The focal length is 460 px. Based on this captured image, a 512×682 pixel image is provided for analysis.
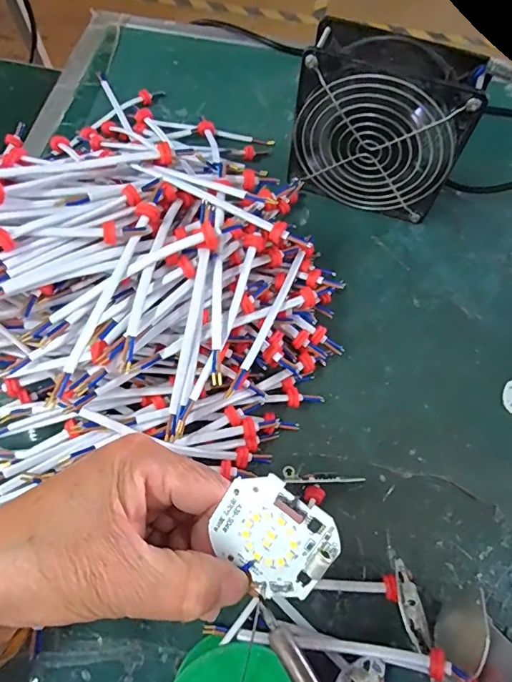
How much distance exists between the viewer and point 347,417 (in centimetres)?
31.1

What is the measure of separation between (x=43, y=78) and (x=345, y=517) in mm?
470

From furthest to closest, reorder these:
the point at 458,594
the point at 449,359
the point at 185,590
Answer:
the point at 449,359 → the point at 458,594 → the point at 185,590

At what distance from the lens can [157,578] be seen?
0.526 feet

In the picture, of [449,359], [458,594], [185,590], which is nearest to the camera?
[185,590]

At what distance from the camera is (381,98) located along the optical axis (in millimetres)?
300

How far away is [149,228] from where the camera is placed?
265 millimetres

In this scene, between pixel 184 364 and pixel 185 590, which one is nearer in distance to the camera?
pixel 185 590

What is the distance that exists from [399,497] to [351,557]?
0.158 ft

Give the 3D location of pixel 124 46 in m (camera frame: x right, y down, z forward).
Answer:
(-0.136, -0.303, 0.469)

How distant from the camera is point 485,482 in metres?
0.295

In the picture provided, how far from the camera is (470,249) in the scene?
373 mm

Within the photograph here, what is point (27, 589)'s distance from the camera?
0.513 feet

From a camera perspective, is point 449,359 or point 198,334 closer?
point 198,334

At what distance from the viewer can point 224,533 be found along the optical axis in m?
0.186

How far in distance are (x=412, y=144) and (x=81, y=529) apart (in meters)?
0.309

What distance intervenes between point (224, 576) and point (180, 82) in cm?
44.5

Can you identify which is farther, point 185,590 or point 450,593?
point 450,593

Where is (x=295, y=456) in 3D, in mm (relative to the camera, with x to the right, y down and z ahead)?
(26, 76, 299)

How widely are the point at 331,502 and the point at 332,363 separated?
3.72 inches

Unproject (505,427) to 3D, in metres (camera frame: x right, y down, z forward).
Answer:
(0.170, 0.059, 0.310)

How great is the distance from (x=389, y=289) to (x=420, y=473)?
0.138m

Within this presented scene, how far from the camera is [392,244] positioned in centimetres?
37.2
